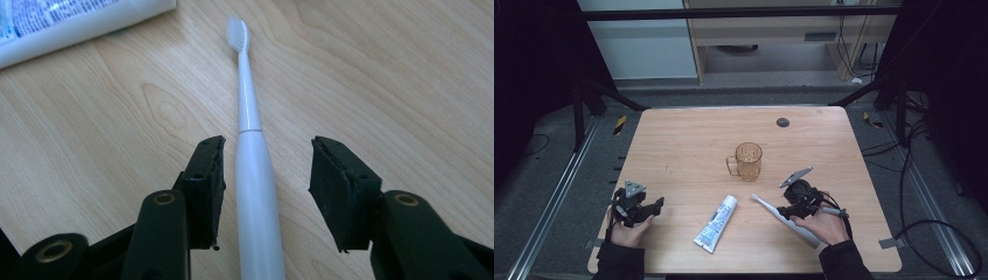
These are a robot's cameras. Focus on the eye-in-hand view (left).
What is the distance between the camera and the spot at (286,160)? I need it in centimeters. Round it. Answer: 17cm
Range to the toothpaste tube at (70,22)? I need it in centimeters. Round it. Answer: 17cm
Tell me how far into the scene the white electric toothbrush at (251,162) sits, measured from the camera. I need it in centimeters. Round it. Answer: 15cm
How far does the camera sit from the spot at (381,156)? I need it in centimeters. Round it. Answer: 17cm
